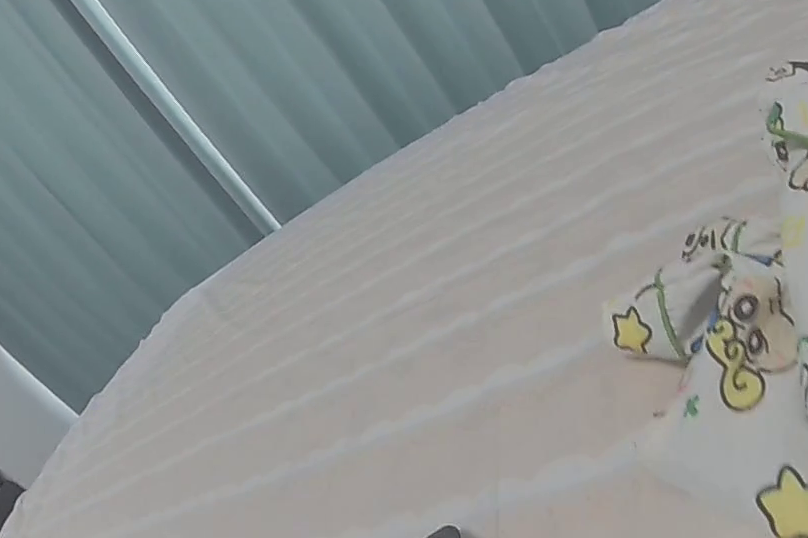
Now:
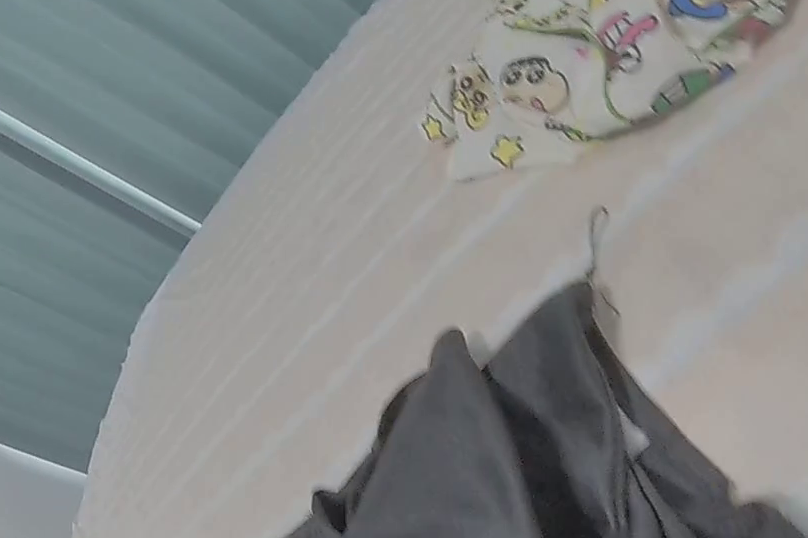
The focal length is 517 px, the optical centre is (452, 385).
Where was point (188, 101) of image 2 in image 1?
[314, 96]
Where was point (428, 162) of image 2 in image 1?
[593, 370]
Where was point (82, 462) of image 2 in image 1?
[74, 414]
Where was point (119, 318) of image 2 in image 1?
[166, 284]
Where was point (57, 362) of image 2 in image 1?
[90, 301]
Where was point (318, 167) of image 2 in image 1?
[419, 249]
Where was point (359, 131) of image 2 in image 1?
[488, 229]
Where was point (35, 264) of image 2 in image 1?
[103, 198]
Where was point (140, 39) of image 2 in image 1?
[288, 13]
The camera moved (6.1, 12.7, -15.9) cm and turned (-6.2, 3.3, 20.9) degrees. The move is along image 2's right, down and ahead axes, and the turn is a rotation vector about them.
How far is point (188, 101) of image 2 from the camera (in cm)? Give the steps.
In image 1: (314, 96)
Lens distortion: too large to triangulate
Depth by eye ≈ 131.2 cm
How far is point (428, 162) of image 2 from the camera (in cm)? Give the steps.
In image 1: (593, 370)
Lens distortion: too large to triangulate
Depth by eye ≈ 40.2 cm
